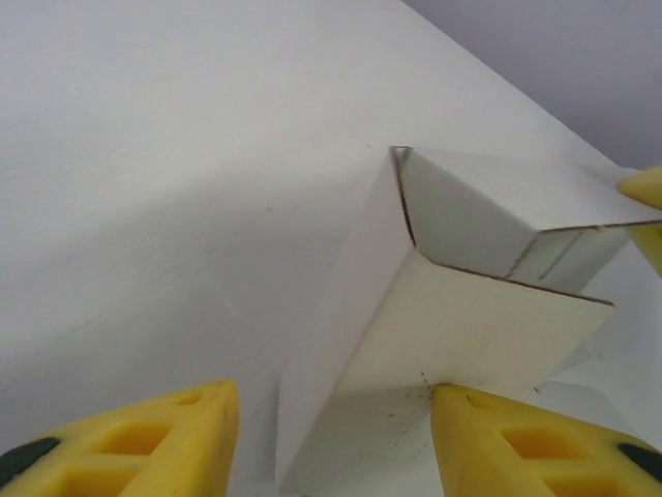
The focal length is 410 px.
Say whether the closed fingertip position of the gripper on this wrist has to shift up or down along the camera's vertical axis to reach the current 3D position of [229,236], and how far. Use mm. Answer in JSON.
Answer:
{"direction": "up", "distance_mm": 40}

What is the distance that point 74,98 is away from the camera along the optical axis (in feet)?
0.66

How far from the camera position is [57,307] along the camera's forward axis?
0.14 meters

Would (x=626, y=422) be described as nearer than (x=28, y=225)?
No

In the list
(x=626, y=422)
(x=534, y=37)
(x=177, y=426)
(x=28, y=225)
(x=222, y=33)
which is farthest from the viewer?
(x=534, y=37)

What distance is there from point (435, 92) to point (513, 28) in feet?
0.78

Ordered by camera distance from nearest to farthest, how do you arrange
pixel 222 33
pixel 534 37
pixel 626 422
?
pixel 626 422, pixel 222 33, pixel 534 37

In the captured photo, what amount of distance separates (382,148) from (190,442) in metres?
0.26

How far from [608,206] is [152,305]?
14.8 centimetres

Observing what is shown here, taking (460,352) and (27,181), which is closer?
(460,352)

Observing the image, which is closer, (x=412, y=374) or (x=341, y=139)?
(x=412, y=374)

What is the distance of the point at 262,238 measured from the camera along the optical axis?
196mm

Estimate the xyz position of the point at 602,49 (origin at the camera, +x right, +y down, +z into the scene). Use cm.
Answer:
(33.1, -24.0, 48.5)

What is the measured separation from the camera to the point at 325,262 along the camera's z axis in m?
0.20

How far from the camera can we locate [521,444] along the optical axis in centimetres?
7.1

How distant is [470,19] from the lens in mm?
558

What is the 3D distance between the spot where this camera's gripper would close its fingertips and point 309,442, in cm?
1.7

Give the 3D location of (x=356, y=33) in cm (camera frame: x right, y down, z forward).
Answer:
(2.8, -21.6, 40.5)

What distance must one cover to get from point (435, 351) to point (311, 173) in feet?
0.58

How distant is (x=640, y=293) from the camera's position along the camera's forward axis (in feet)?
1.03

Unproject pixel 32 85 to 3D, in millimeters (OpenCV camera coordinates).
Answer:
(-143, -79, 194)

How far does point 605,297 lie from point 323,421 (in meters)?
0.28

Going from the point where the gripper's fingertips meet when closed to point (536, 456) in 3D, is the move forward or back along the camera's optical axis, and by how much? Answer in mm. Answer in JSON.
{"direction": "back", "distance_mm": 22}

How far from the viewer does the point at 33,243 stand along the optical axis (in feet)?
0.49

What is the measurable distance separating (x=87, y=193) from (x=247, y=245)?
0.07m

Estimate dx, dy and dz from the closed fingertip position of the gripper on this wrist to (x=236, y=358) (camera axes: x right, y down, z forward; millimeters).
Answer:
(-37, 8, 62)

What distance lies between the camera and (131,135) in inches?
7.92
